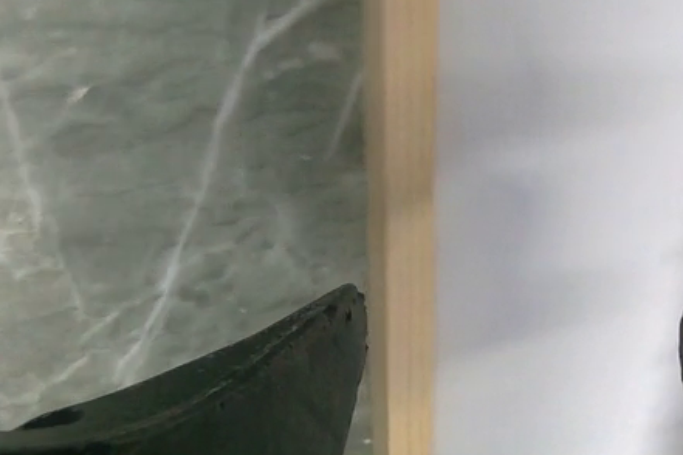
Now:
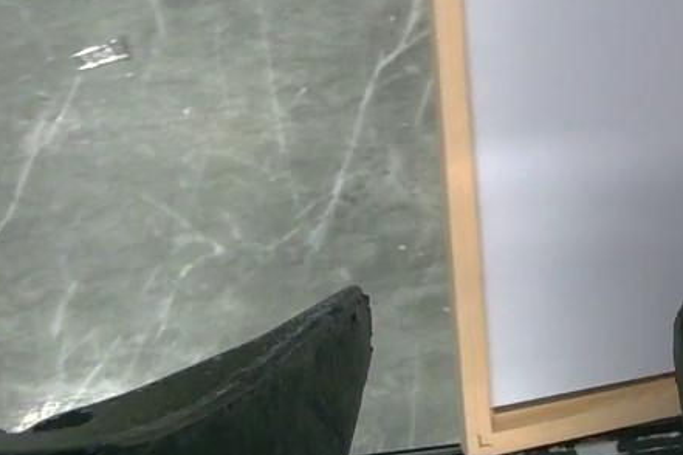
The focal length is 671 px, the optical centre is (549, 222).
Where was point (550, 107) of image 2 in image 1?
[564, 121]
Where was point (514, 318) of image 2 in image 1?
[471, 438]
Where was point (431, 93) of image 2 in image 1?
[359, 99]
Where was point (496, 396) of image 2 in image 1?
out of view
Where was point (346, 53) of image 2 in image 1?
[179, 13]
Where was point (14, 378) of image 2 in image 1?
out of view
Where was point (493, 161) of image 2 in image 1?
[461, 214]
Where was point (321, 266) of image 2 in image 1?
hidden
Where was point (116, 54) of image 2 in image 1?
out of view
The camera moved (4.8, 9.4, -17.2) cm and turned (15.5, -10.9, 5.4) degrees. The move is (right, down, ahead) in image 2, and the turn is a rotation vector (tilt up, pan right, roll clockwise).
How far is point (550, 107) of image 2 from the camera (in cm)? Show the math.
Same point in image 1: (564, 121)
Lens distortion: small
With the camera's turn undone = (564, 121) rotated by (-15.5, 10.9, -5.4) degrees = (693, 297)
Shift in y = 297 - 107 = 190 px
Pixels from centre = 297 - 222 = 75 px
Depth = (focal length * move down - pixels from centre * move ahead) / shift = (671 * 9.4 - 75 * (-17.2)) / 190 = (6307.4 - (-1290)) / 190 = 7597.4 / 190 = 40.0 cm
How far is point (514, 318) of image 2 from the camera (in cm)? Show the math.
Same point in image 1: (471, 438)
Lens distortion: small
With the camera's turn undone = (471, 438) rotated by (-15.5, 10.9, -5.4) degrees = (631, 664)
Shift in y = 664 - 318 = 346 px
Pixels from centre = 664 - 222 = 442 px
Depth = (focal length * move down - pixels from centre * move ahead) / shift = (671 * 9.4 - 442 * (-17.2)) / 346 = (6307.4 - (-7602.4)) / 346 = 13909.8 / 346 = 40.2 cm
